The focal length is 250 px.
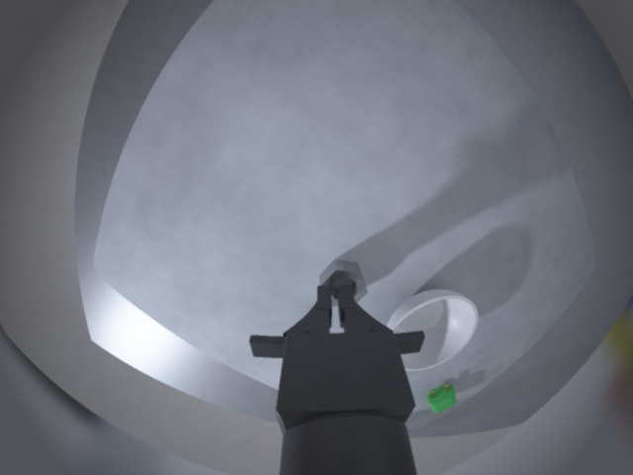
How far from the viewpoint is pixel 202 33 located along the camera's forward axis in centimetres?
12.3

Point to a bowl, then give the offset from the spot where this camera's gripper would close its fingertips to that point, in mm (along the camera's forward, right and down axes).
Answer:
(437,325), offset (35, 105, 43)

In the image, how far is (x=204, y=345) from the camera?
231 mm

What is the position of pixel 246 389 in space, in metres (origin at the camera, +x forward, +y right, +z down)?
(0.261, -0.086, 0.187)

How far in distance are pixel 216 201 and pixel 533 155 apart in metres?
0.272

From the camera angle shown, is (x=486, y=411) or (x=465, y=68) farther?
(x=486, y=411)

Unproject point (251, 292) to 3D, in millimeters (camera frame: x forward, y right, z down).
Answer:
(203, -55, 46)

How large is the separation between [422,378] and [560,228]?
0.790ft

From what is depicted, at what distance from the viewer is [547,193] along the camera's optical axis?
0.167 m

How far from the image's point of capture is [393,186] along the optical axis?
16.9cm

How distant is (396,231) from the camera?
18.2 cm

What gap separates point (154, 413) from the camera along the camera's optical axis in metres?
1.714

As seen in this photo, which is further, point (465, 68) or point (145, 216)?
point (145, 216)

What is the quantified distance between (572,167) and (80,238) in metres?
0.528

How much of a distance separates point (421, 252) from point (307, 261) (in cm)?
9.2

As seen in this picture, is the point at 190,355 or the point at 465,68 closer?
the point at 465,68

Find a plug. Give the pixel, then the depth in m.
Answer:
[442, 398], 0.248 m

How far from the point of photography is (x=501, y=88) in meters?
0.136

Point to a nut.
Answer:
(343, 271)

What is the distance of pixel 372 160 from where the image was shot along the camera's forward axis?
16.2 cm
